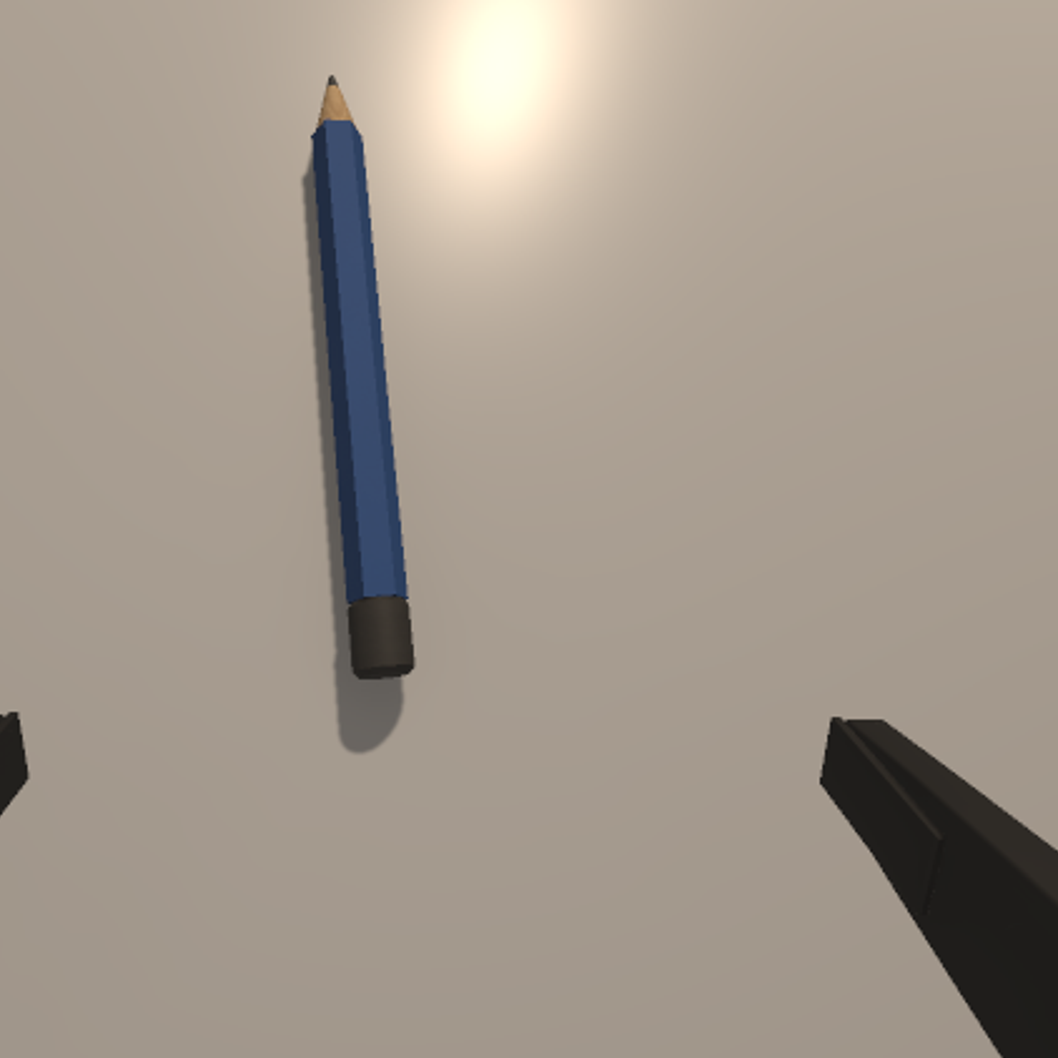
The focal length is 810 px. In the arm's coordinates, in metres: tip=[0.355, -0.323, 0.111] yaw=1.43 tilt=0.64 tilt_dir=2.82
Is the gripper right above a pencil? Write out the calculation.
Pencil: pixel (359, 402)
Going straight down, the gripper lands at: (400, 752)
Offset right in the image: about -0.009 m
Offset up in the image: about 0.057 m
Image right, in the arm's axes = (cos(yaw), sin(yaw)) = (cos(1.43), sin(1.43)) = (0.140, 0.990)
Image up, in the arm's axes = (-sin(yaw), cos(yaw)) = (-0.990, 0.140)
Move = offset right * image right + offset up * image up = -0.009 * (0.140, 0.990) + 0.057 * (-0.990, 0.140) = (-0.058, -0.001) m
New position = tip + move = (0.355, -0.323) + (-0.058, -0.001) = (0.297, -0.324) m
Length of the move = sqrt((-0.058)^2 + (-0.001)^2) = 0.058 m
Lined up (within 0.02 m)? 0.058 >= 0.02, so no
